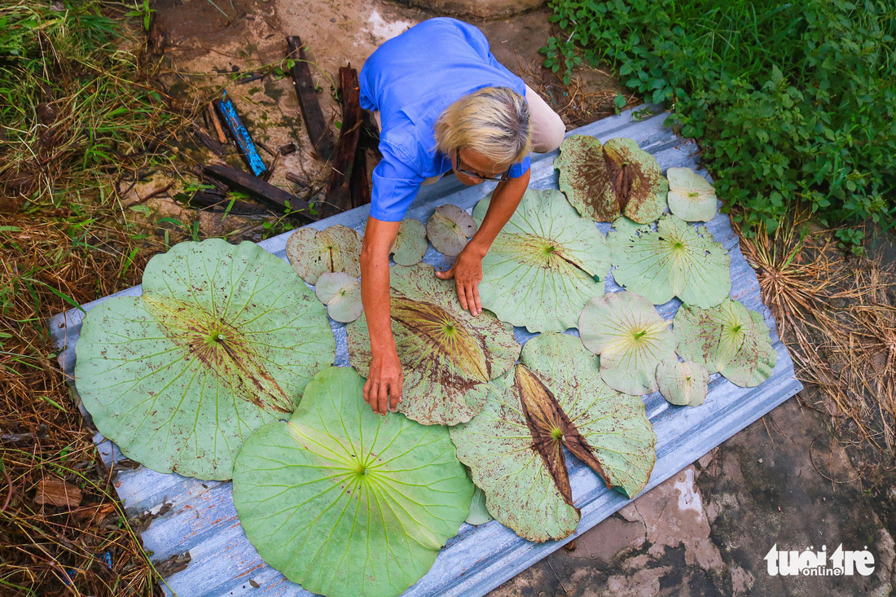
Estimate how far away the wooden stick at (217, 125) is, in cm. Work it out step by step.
Edge pixels: (208, 102), (224, 143)
True size ≈ 23.9 cm
Size in pixels = sqrt((224 - 208)^2 + (143 - 102)^2) = 44 px
Focal length ≈ 540 px
Distance from the camera = focal length * true size / size in pixels = 540 * 23.9 / 44 = 293.3 cm
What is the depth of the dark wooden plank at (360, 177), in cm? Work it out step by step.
Edge pixels: (356, 149), (361, 205)
True size ≈ 30.4 cm
Size in pixels = sqrt((361 - 356)^2 + (205 - 149)^2) = 56 px
Distance from the camera = focal length * true size / size in pixels = 540 * 30.4 / 56 = 293.1 cm
